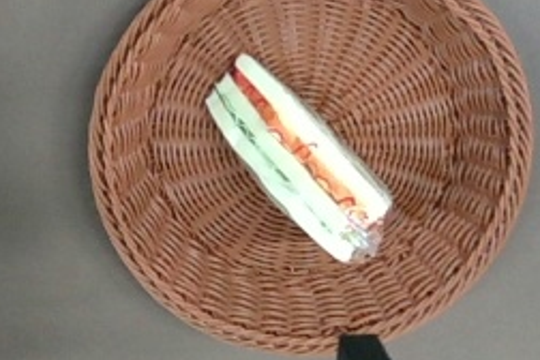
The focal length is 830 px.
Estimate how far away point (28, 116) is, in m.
0.606
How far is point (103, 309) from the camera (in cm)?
63.7
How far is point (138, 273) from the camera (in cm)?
57.6
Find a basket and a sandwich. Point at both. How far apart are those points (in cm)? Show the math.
Basket: at (431, 39), depth ≈ 57.6 cm
Sandwich: at (294, 159), depth ≈ 51.4 cm
Gap across the image ≈ 12.7 cm
Depth gap = 57.6 − 51.4 = 6.2 cm
Total distance = √(gap across the image² + depth gap²) = √(12.7² + 6.2²) = 14.1 cm
